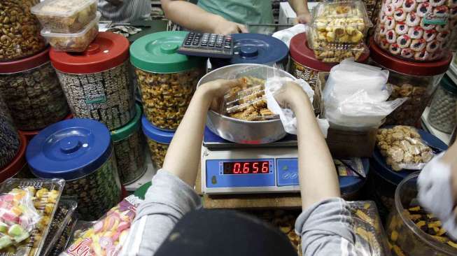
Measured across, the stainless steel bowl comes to 0.217m.
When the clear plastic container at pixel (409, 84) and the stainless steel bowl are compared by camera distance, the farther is the clear plastic container.
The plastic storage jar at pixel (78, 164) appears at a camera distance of 1.114m.
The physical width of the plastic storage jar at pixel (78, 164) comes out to 0.211m.
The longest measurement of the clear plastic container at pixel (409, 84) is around 0.260m.
